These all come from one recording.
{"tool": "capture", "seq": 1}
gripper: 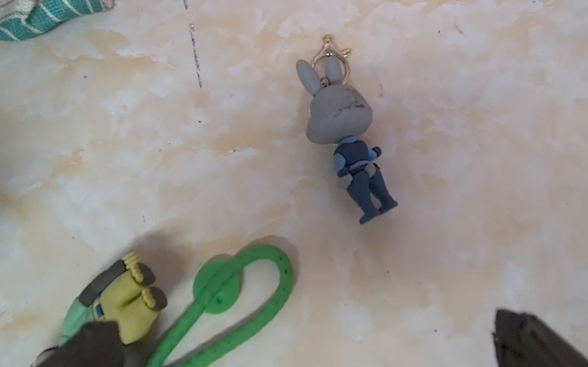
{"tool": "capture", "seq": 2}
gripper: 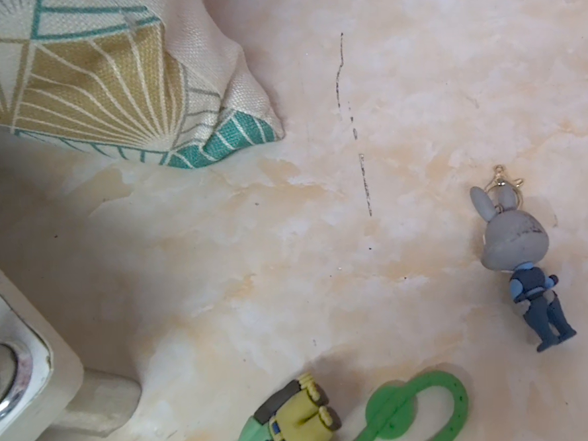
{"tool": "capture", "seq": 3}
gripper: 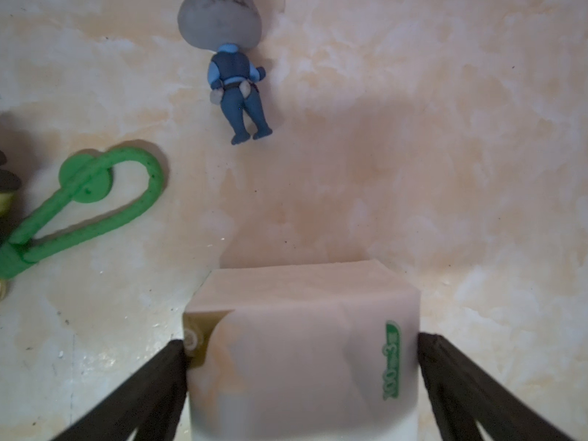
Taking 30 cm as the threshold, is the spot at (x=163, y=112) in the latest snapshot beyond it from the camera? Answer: No.
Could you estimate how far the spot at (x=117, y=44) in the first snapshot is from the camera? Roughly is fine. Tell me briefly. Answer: Close to 25 cm.
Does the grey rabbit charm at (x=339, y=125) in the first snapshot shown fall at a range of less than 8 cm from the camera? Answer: No.
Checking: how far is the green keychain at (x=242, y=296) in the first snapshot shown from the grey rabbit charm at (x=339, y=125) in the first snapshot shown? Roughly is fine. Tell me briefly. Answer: Close to 9 cm.
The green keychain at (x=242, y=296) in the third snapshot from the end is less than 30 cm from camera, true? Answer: Yes.
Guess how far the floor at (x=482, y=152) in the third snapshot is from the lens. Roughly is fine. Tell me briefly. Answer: 14 cm, roughly.
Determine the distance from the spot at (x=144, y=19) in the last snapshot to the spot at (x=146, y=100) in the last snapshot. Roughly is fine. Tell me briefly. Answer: That's roughly 4 cm.
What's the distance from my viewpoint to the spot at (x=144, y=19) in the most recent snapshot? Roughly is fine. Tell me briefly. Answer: Close to 12 cm.
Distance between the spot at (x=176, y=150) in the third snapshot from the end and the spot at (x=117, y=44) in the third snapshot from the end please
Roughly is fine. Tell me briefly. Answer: It's about 8 cm.
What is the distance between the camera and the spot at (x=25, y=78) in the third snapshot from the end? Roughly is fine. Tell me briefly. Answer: 25 cm or so.
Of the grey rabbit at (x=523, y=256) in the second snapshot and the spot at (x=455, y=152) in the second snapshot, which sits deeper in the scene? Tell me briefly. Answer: My answer is the spot at (x=455, y=152) in the second snapshot.
